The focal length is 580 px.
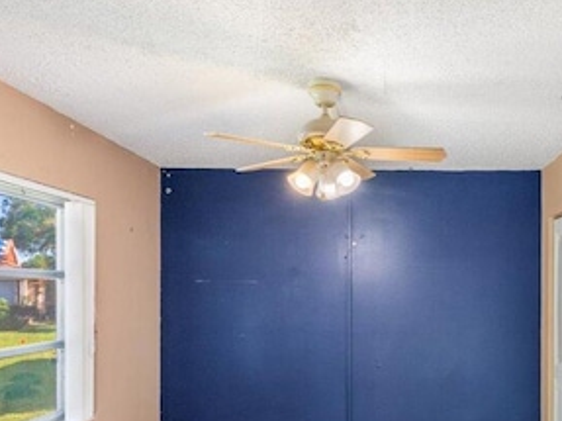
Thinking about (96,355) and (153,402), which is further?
(153,402)

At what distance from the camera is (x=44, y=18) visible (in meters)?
2.36

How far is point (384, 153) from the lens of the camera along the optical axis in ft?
8.56

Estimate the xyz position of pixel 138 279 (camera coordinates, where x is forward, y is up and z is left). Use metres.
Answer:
(4.62, -0.53, 1.01)

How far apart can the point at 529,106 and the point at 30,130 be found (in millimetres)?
2590

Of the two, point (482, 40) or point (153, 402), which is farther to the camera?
point (153, 402)

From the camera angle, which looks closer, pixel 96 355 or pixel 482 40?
pixel 482 40

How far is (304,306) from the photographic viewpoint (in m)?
4.80

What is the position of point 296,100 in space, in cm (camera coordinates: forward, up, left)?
(311, 56, -11)

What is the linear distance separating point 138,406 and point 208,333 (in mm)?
759

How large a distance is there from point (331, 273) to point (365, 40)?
278cm

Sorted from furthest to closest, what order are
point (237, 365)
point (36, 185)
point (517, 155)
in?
1. point (237, 365)
2. point (517, 155)
3. point (36, 185)

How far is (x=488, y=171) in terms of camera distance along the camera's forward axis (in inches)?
183

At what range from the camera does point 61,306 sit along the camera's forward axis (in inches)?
155

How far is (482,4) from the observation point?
6.29 ft

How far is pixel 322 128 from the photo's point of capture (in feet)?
8.92

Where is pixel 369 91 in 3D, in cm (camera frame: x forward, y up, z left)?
(285, 57, -44)

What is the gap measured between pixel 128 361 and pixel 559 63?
3.48 meters

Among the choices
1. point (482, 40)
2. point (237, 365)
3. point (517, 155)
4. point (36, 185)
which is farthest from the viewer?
point (237, 365)

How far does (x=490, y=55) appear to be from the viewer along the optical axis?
2331 millimetres

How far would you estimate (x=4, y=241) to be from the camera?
11.2 ft

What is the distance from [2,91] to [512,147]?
2.96 meters

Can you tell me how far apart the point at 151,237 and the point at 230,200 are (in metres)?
0.67
